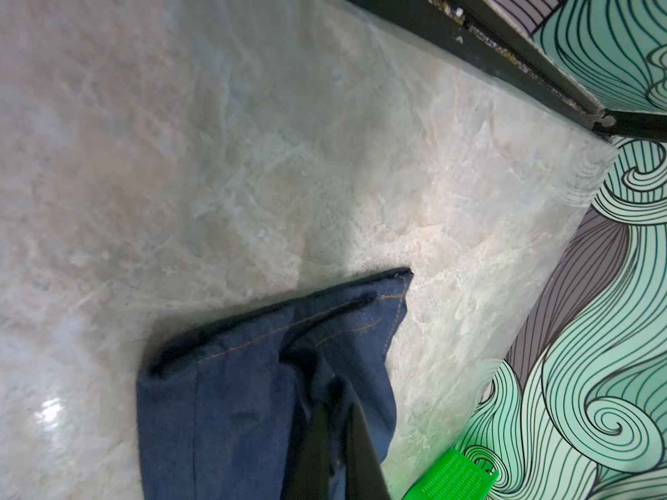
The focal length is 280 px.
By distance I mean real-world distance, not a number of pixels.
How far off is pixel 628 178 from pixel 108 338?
26.25 inches

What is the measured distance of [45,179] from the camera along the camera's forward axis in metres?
0.072

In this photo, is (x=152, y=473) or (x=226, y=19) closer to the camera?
(x=226, y=19)

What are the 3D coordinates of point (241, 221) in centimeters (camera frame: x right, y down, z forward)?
(-3.6, -1.0, 11.0)

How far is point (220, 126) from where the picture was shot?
0.092 meters

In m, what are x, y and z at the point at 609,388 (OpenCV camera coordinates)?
(0.491, 0.230, 0.494)

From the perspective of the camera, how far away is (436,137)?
16.1 cm

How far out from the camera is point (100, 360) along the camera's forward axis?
0.323ft

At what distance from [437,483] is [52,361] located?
724mm

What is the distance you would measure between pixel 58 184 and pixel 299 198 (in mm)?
75

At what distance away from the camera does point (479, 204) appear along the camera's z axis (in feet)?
0.745

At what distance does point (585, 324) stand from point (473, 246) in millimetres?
441

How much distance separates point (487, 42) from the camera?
0.233 metres

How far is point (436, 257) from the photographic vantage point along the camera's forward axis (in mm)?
220

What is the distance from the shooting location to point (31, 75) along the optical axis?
6.5 cm

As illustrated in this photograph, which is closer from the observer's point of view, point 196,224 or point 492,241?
point 196,224

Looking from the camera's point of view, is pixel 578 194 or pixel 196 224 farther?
pixel 578 194
